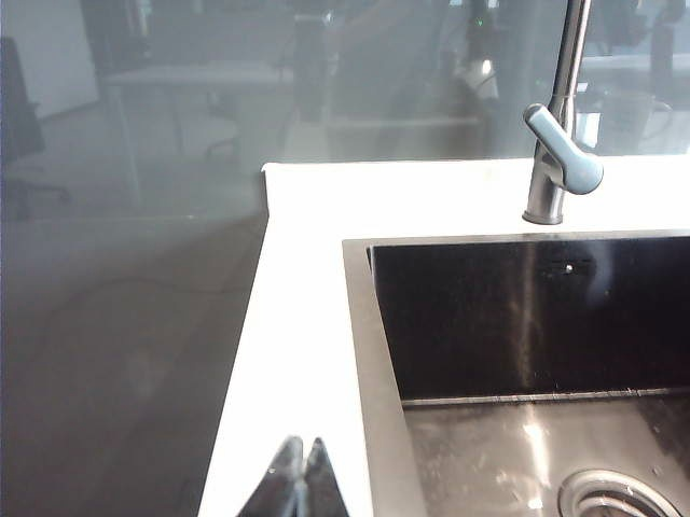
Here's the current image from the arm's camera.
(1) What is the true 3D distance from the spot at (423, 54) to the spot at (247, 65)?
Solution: I'd say 8.0 inches.
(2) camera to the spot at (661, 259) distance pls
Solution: Looks like 20.7 inches.
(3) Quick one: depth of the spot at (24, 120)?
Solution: 21.3 inches, roughly.
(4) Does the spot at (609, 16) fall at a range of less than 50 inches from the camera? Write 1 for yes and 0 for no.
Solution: 1
